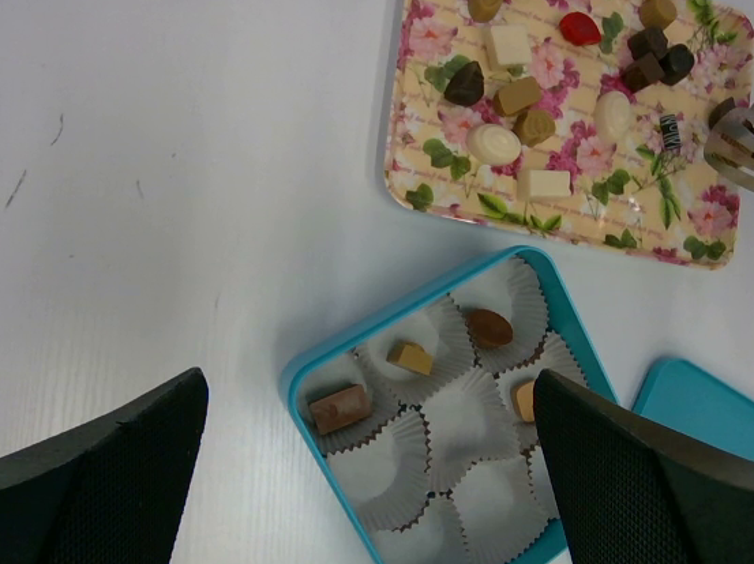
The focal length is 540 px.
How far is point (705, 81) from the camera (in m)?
0.430
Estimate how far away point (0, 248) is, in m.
0.296
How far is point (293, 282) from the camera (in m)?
0.341
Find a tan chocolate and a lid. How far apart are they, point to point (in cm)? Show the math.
Tan chocolate: pixel (518, 96), depth ≈ 36.3 cm
Lid: pixel (682, 398), depth ≈ 42.5 cm
Offset in the image plane ≈ 26.1 cm
Depth offset = 42.5 − 36.3 = 6.2 cm
Straight-line distance = √(offset in the image plane² + depth offset²) = √(26.1² + 6.2²) = 26.8 cm
